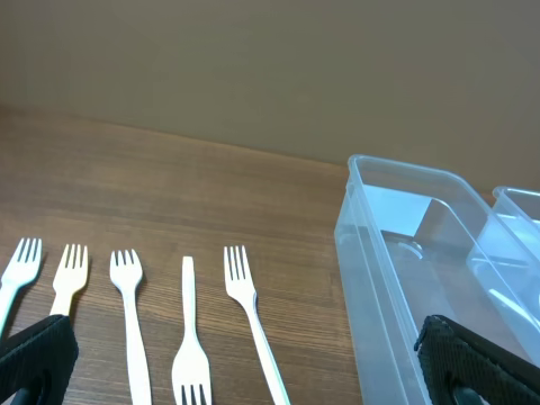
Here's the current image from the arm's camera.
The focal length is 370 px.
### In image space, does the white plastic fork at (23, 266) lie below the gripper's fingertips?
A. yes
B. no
B

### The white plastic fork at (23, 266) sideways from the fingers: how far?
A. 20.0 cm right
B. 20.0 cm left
B

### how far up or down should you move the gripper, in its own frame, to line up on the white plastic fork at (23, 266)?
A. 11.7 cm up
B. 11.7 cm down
B

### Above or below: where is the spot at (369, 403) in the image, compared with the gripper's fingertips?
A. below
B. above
A

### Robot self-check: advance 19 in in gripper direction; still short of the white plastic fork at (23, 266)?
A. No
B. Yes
A

